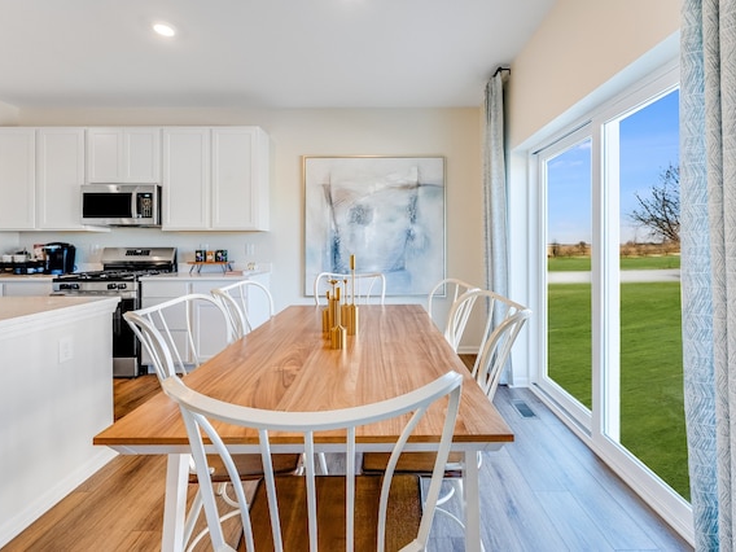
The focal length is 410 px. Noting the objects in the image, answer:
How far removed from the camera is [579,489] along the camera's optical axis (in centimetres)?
192

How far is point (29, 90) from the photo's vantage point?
3843 mm

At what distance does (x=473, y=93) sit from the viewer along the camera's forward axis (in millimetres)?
3834

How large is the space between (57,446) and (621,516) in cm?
255

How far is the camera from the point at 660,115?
1.85 metres

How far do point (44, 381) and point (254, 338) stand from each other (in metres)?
1.09

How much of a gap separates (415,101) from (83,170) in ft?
10.8

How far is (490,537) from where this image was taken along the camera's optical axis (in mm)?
1608

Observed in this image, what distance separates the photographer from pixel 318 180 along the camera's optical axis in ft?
13.8

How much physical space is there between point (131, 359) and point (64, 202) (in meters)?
1.71

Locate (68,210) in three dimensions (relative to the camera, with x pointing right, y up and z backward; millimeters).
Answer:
(-2918, 637, -4024)

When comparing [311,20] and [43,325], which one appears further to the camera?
[311,20]

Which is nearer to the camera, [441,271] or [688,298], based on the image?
[688,298]

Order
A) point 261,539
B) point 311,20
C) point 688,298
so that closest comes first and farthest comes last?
point 261,539, point 688,298, point 311,20

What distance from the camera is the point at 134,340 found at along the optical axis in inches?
146

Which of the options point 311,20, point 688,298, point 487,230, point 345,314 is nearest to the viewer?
point 688,298

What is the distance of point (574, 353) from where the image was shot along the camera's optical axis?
2.88m

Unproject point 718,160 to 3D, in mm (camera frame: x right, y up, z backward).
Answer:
(888, 293, -1013)

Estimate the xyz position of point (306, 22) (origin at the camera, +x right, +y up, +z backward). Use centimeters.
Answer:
(-40, 168, -270)

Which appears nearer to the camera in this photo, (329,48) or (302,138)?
(329,48)

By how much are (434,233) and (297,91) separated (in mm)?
1900

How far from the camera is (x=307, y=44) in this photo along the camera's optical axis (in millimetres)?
2982

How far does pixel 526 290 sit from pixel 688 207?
2315 mm
